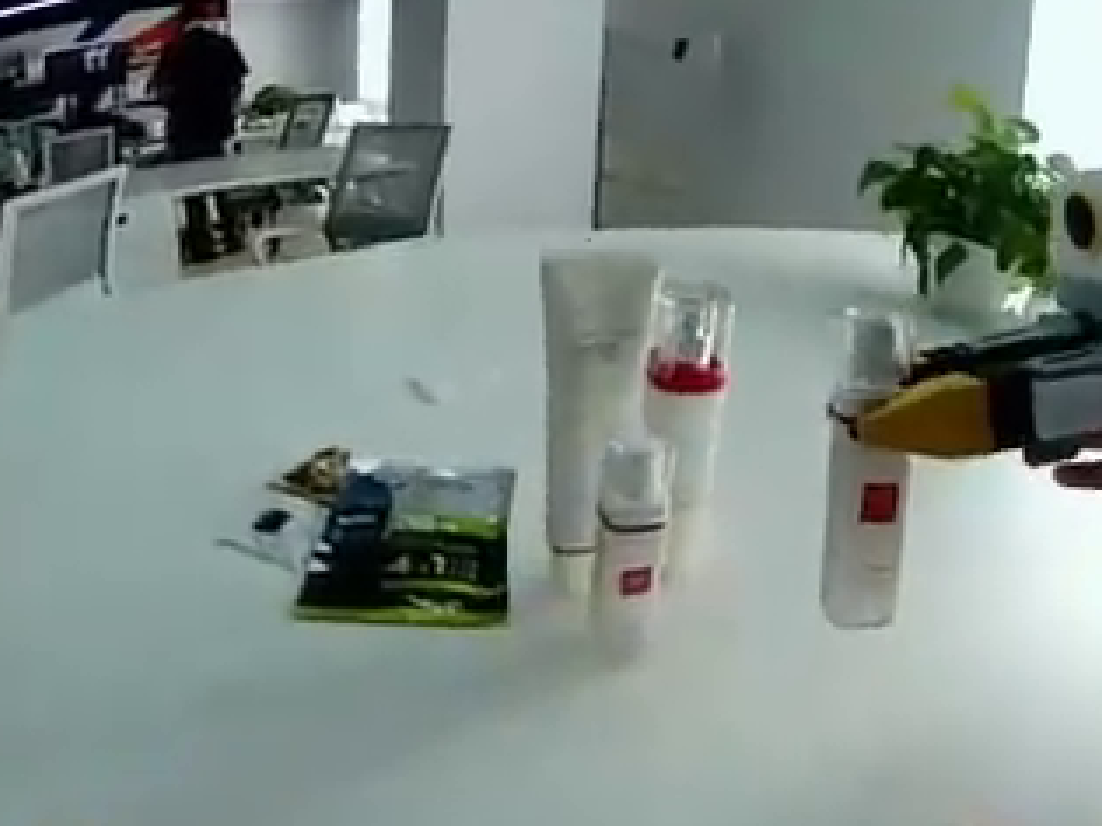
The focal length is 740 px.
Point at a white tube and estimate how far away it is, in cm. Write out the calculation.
Pixel: (599, 292)
Edge pixels: (547, 402), (638, 402)
Size in the image = 638 − 547 = 91 px
Physical size ≈ 4.3 cm
Distance from the camera = focal length × physical size / size in the image = 740 × 4.3 / 91 = 35.0 cm
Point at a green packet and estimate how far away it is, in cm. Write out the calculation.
Pixel: (414, 551)
Edge pixels: (320, 538), (505, 548)
Size in the image = √((505 − 320)² + (548 − 538)²) = 185 px
Physical size ≈ 11.5 cm
Distance from the camera = focal length × physical size / size in the image = 740 × 11.5 / 185 = 46.0 cm
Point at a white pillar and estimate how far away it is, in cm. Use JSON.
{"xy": [509, 183], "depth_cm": 282.7}
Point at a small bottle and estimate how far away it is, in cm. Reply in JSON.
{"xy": [865, 509], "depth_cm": 25.3}
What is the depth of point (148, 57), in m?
3.735
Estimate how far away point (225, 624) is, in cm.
37.3
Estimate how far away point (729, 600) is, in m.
0.410
